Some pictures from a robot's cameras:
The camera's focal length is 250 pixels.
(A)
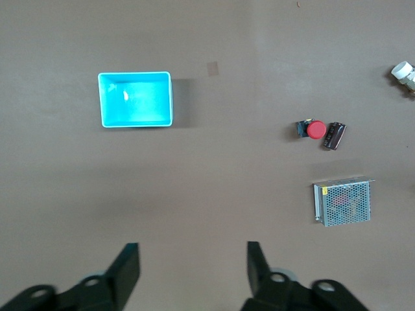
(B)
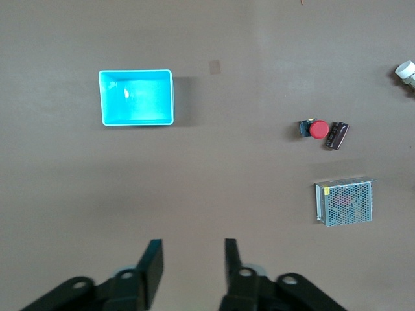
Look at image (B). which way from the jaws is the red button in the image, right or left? right
